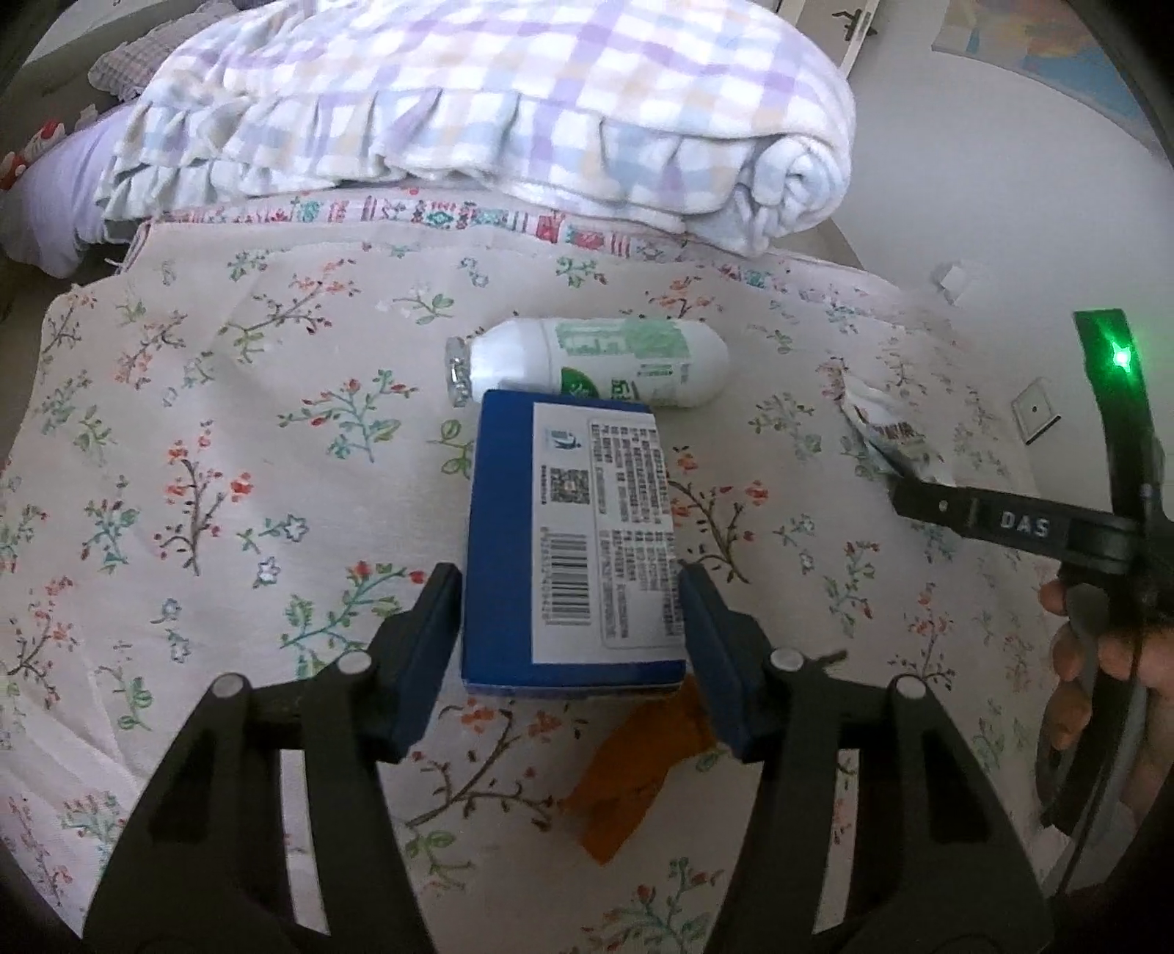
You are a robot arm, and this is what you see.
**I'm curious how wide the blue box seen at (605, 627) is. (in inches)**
2.2

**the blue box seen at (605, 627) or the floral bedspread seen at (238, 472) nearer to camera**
blue box

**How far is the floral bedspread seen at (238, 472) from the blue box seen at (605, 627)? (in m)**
0.144

